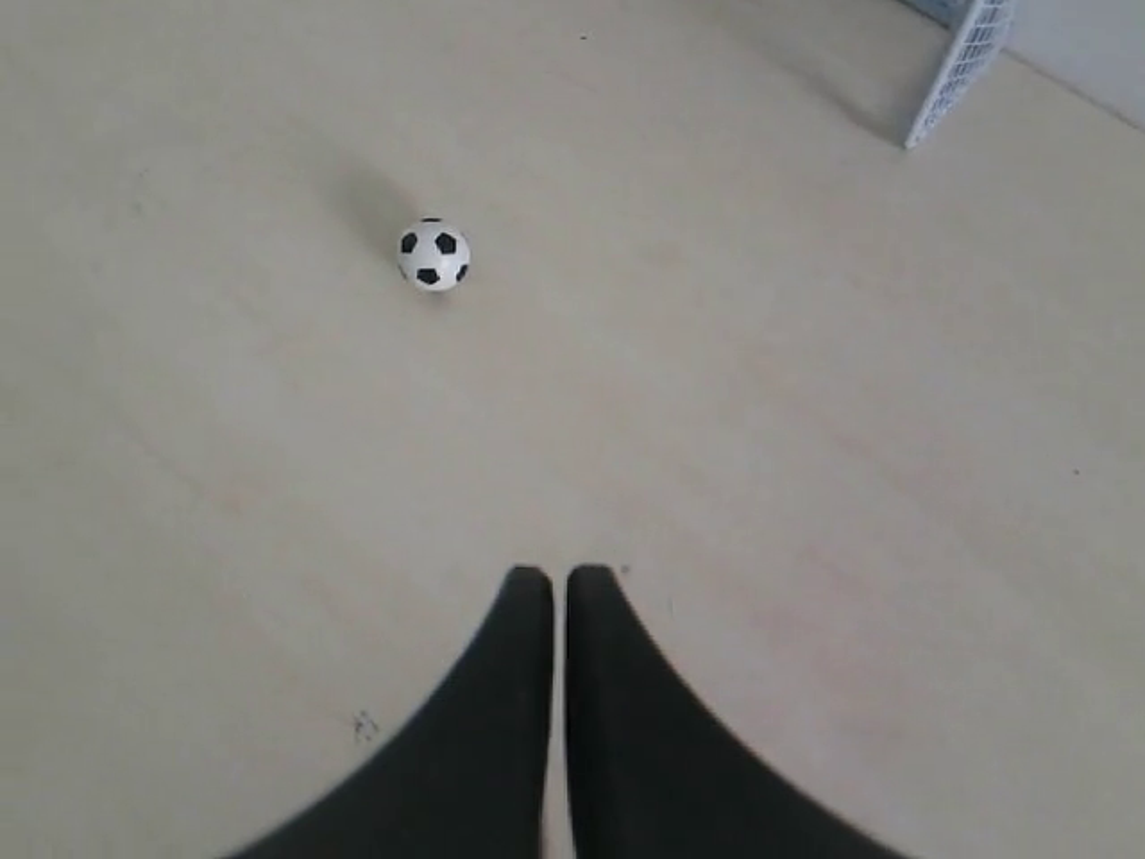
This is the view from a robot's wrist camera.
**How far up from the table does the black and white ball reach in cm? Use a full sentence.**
The black and white ball rises 3.3cm from the table.

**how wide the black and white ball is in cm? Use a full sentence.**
The estimated width of the black and white ball is 3.3cm.

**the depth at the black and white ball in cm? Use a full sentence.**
From the lens, the black and white ball is about 41.3cm away.

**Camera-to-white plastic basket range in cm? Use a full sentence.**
The estimated depth of the white plastic basket from the camera is 41.6cm.

